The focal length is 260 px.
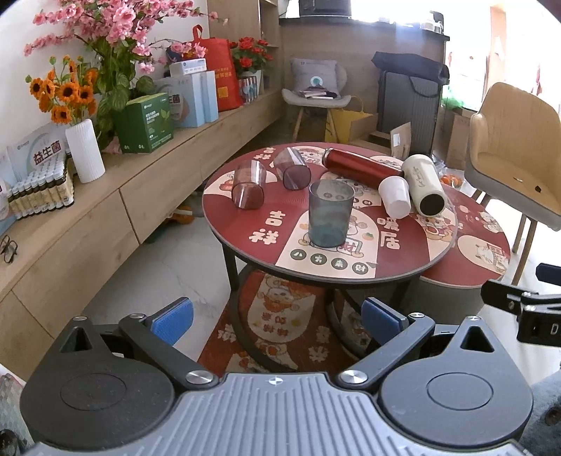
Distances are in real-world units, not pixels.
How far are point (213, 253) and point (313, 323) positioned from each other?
0.53 m

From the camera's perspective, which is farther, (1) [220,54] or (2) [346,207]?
(1) [220,54]

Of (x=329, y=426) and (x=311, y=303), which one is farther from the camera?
(x=311, y=303)

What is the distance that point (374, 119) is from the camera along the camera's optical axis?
66.35 inches

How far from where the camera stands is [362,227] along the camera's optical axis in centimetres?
45.6

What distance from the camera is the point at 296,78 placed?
1.65 m

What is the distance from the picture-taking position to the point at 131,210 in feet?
2.42

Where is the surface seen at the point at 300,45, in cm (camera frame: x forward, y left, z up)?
(171.4, -19.8, 157.0)

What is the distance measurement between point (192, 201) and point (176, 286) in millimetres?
474

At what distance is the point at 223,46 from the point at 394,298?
133.0 centimetres

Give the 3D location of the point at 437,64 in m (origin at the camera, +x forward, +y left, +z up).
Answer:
(1.323, -1.175, 1.260)

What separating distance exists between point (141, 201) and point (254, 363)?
622 mm

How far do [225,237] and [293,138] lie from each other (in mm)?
1486

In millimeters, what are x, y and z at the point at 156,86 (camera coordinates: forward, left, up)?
(926, 528, 663)

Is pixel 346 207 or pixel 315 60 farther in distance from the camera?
pixel 315 60

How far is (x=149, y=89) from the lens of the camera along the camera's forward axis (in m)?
0.82

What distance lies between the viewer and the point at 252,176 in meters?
0.49

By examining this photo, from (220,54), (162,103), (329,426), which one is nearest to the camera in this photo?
(329,426)

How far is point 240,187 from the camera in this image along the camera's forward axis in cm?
47.6

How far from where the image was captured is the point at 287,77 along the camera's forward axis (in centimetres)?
187.4

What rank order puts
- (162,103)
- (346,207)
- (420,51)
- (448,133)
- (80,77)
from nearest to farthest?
1. (346,207)
2. (80,77)
3. (162,103)
4. (420,51)
5. (448,133)

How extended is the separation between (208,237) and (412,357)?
1157mm

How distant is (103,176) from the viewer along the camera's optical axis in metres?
0.70
